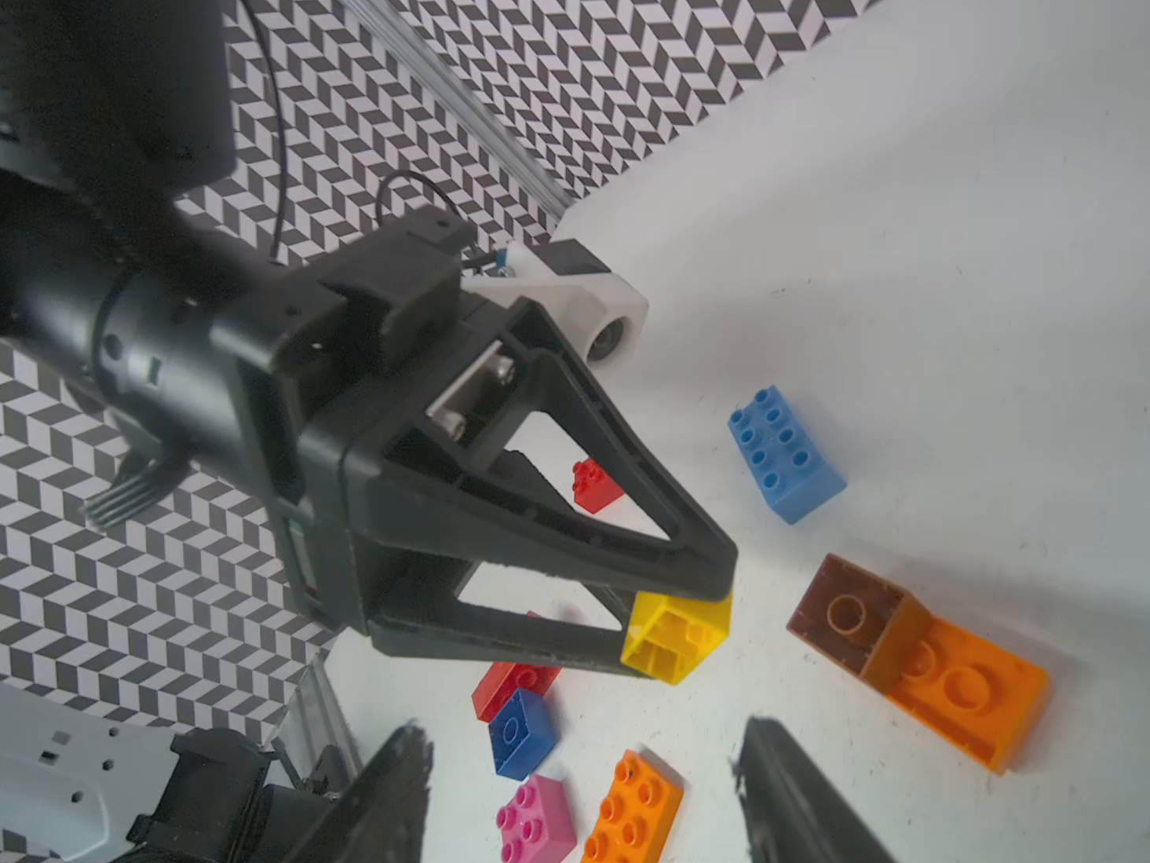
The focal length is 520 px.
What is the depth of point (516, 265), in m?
0.190
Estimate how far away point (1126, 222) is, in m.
0.196
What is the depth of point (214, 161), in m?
0.123
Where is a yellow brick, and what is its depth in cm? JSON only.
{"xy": [675, 639], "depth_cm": 12.0}
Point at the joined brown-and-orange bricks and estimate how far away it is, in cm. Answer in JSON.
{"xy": [936, 674], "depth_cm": 16.7}
